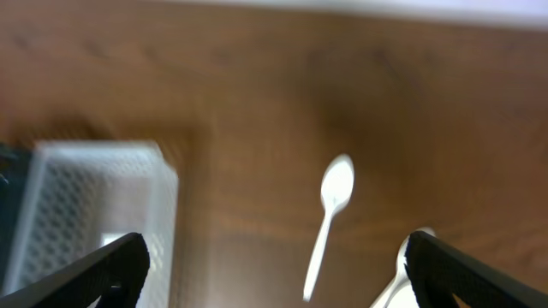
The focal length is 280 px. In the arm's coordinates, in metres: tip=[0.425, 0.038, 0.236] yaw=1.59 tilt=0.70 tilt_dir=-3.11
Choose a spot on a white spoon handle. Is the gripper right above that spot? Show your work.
White spoon handle: at (317, 257)
Where the gripper would land: (273, 237)
Gap right in the picture ≈ 0.052 m
Gap up in the picture ≈ -0.022 m
Picture right, in the arm's axes = (cos(yaw), sin(yaw)) = (cos(1.59), sin(1.59)) = (-0.019, 1.000)
Picture up, in the arm's axes = (-sin(yaw), cos(yaw)) = (-1.000, -0.019)
Move = gap right × picture right + gap up × picture up = 0.052 × (-0.019, 1.000) + (-0.022) × (-1.000, -0.019) = (0.021, 0.052) m
Goal = tip + move = (0.425, 0.038) + (0.021, 0.052) = (0.446, 0.090) m
Distance to move = √(0.021² + 0.052²) = 0.056 m
Lined up (within 0.02 m)? 0.056 ≥ 0.02, so no
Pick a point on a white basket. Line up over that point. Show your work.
White basket: at (101, 192)
Where the gripper would land: (273, 237)
Gap right in the picture ≈ -0.216 m
Gap up in the picture ≈ 0.050 m
Picture right, in the arm's axes = (cos(yaw), sin(yaw)) = (cos(1.59), sin(1.59)) = (-0.019, 1.000)
Picture up, in the arm's axes = (-sin(yaw), cos(yaw)) = (-1.000, -0.019)
Move = gap right × picture right + gap up × picture up = -0.216 × (-0.019, 1.000) + 0.050 × (-1.000, -0.019) = (-0.046, -0.217) m
Goal = tip + move = (0.425, 0.038) + (-0.046, -0.217) = (0.379, -0.179) m
Distance to move = √((-0.046)² + (-0.217)²) = 0.222 m
Lined up to begin with (within 0.02 m)? 0.222 ≥ 0.02, so no
